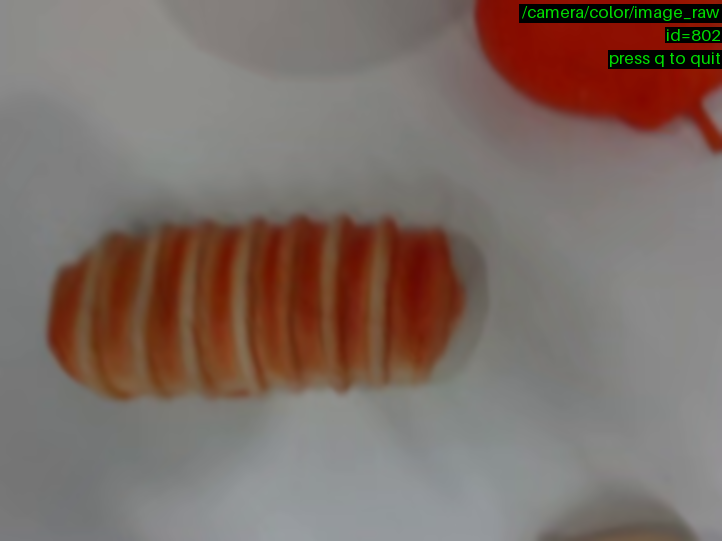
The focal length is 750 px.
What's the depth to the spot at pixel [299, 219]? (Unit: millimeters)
257 millimetres
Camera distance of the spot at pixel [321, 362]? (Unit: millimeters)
241 millimetres
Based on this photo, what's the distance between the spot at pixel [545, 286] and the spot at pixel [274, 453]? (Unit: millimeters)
112 millimetres
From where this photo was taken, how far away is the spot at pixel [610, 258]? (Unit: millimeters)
261 millimetres
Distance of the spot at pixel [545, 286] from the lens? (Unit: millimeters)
263 millimetres
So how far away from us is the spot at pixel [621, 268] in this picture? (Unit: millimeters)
260 millimetres
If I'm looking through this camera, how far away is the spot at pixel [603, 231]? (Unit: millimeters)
263 millimetres
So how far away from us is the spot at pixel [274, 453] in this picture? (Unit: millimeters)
268 millimetres
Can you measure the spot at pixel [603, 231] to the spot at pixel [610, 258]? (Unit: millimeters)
10 millimetres
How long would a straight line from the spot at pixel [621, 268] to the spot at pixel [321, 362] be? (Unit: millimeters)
108 millimetres
